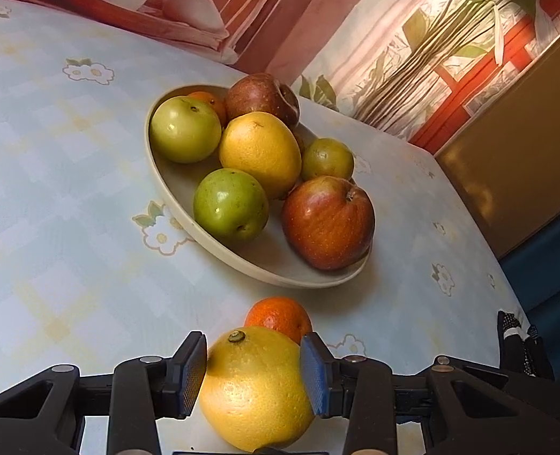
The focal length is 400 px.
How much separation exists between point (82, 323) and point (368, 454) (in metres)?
0.157

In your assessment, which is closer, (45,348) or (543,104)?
(45,348)

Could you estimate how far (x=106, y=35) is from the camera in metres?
0.337

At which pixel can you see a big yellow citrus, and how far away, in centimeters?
(257, 391), 14.1 centimeters

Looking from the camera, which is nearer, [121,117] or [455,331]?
[121,117]

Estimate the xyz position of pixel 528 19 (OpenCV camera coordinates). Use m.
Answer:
(0.468, -0.389, 0.567)

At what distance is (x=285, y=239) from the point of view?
0.958ft

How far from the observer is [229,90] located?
0.314 metres

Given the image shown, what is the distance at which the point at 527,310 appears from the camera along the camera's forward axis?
0.775 metres

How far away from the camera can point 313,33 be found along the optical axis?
1.828 ft

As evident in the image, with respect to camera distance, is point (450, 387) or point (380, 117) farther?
point (380, 117)

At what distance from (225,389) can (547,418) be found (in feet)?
0.372

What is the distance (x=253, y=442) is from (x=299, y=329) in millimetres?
77

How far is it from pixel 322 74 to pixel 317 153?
35.7 centimetres

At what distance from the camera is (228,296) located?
236mm

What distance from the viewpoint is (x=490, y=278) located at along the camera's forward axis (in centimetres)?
50.5

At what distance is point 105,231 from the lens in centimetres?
21.2

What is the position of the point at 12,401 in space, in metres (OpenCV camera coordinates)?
(-0.060, 0.039, 0.069)
